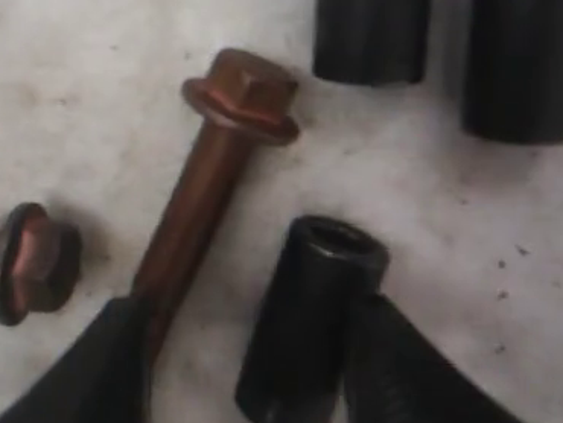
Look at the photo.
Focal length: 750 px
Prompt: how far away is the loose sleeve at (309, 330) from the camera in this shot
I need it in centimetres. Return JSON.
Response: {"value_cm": 12.4}

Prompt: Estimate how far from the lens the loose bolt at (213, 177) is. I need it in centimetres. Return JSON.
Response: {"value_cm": 12.0}

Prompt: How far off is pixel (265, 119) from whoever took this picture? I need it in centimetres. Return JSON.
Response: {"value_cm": 11.4}

